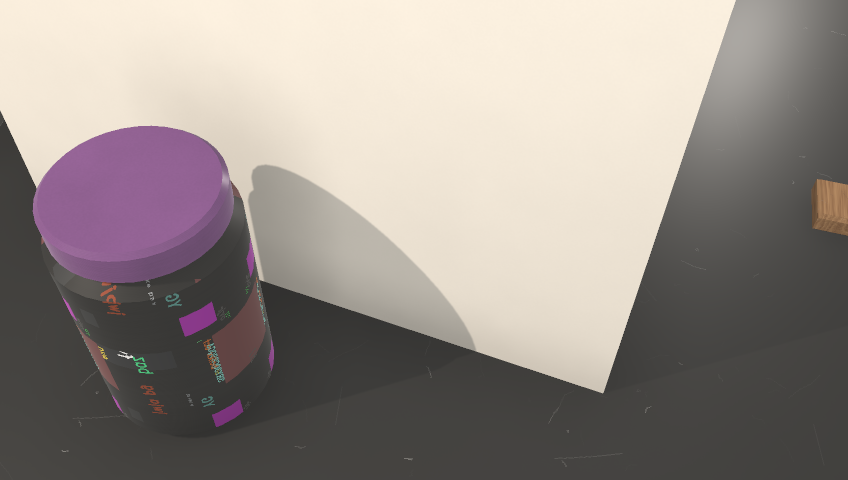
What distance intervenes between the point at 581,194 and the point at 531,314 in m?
0.076

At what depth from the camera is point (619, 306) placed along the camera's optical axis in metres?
0.327

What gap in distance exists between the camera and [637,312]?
0.402 metres

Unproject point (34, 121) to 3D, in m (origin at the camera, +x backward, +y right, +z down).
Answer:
(-0.387, -0.181, -0.055)

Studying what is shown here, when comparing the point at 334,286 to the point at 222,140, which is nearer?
the point at 222,140

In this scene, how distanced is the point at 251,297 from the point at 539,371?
0.136 meters

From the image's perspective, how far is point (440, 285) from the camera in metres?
0.360

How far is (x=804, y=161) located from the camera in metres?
0.475

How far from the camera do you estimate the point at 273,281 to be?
408 millimetres

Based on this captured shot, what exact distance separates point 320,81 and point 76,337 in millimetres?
183

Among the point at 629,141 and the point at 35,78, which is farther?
the point at 35,78

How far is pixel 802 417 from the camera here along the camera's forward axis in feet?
1.200

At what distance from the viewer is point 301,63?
0.298 metres

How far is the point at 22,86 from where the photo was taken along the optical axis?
0.371 meters

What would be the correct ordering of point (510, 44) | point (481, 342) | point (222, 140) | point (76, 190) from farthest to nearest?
point (481, 342)
point (222, 140)
point (76, 190)
point (510, 44)

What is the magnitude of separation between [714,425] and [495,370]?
9.8cm

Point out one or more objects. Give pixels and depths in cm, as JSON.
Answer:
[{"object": "jar", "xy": [158, 275], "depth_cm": 27.9}]

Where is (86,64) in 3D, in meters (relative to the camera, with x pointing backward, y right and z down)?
(-0.343, -0.139, -0.072)
